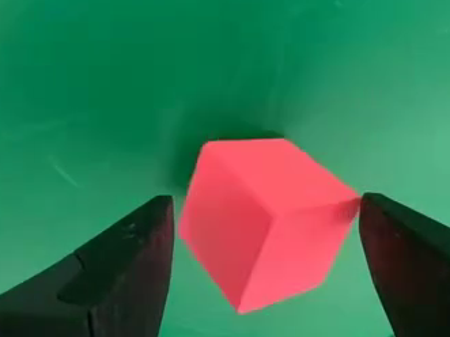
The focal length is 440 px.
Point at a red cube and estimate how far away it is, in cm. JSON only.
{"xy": [261, 218], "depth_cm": 8.7}
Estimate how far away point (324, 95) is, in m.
0.116
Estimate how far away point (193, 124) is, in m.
0.112
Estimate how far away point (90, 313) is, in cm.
5.8
